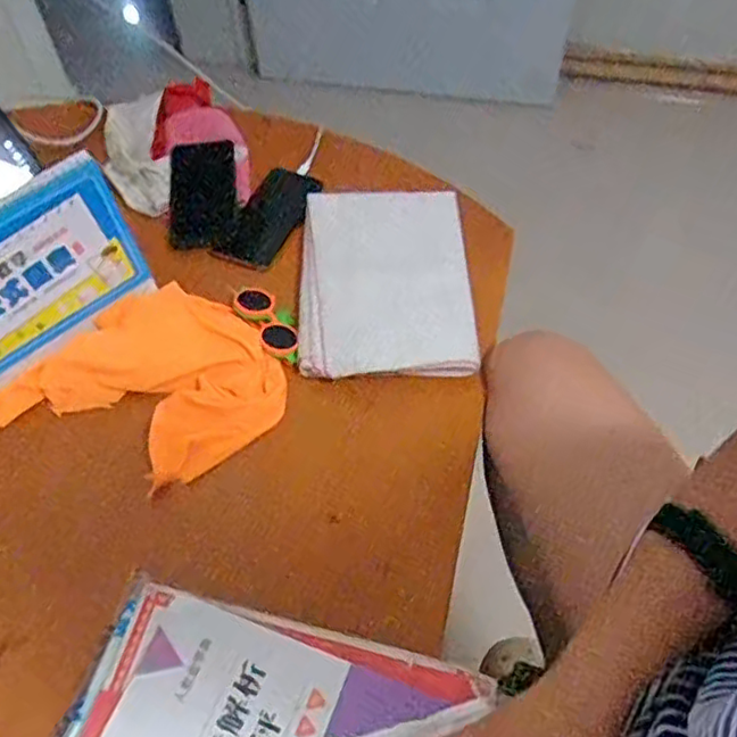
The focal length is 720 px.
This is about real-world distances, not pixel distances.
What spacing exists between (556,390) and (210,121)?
0.521m

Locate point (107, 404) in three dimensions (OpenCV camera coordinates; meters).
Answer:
(-0.251, 0.034, 0.689)

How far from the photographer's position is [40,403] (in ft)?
2.242

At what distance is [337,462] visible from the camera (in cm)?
65.4

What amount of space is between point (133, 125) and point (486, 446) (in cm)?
56.3

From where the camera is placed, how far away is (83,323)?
728 millimetres

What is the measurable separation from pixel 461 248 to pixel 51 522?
0.481 meters

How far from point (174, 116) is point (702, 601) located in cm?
74.5

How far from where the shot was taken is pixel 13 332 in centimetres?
67.5

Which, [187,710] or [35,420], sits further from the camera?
[35,420]

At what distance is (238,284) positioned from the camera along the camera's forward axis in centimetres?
77.7

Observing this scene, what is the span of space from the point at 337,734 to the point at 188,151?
0.649 metres

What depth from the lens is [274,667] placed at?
52.9 cm

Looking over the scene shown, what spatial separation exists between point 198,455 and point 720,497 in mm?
432

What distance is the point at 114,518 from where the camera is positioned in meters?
0.629

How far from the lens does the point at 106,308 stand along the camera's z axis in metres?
0.733

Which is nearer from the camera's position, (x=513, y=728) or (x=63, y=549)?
(x=513, y=728)

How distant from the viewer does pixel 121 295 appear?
73.6 cm

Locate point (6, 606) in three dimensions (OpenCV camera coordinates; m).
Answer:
(-0.300, 0.197, 0.592)

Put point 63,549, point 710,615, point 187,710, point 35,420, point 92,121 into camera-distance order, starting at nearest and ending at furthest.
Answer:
1. point 710,615
2. point 187,710
3. point 63,549
4. point 35,420
5. point 92,121

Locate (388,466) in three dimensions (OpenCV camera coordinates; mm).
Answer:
(18, 90, 658)

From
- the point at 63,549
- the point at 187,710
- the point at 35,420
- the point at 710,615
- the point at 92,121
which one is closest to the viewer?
the point at 710,615
